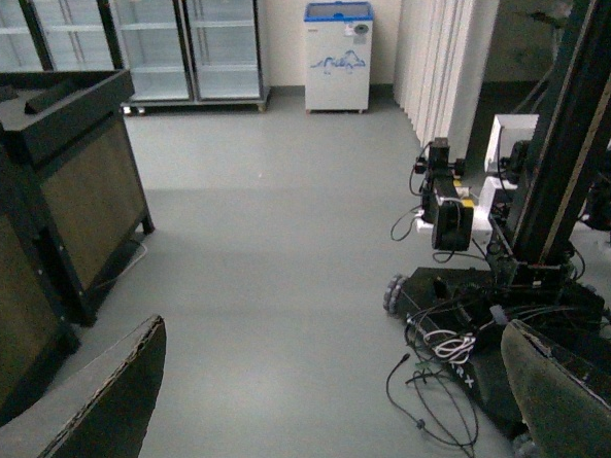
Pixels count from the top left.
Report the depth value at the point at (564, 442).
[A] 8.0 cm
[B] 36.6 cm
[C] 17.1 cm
A
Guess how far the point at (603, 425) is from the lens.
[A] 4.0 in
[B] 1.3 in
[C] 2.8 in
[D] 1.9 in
C
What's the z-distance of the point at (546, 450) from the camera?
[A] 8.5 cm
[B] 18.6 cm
A
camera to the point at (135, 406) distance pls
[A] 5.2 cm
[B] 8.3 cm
B
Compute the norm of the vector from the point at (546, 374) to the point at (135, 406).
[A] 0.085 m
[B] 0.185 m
A
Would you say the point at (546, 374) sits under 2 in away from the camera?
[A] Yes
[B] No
B
